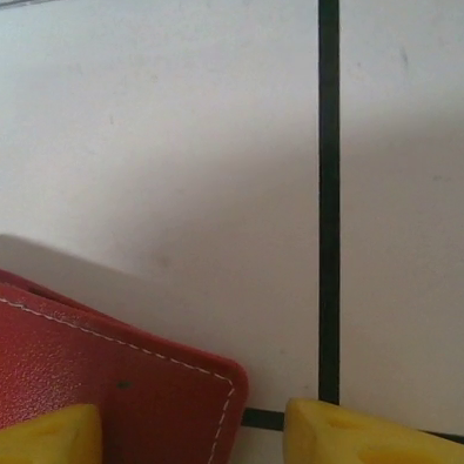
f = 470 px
Work out how the tool tip must move in its own frame to touch the red stitched card holder seen at (24, 352).
a. left 4 cm, up 1 cm and forward 1 cm
b. right 4 cm, up 1 cm and forward 1 cm
a. left 4 cm, up 1 cm and forward 1 cm
